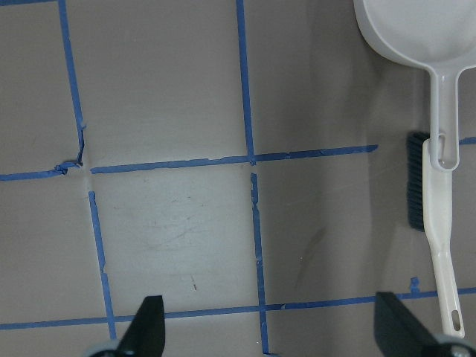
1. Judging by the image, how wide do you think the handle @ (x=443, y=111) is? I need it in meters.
0.033m.
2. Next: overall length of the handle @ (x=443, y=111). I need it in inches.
4.8in.
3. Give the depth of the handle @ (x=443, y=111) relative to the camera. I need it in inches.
16.6in.
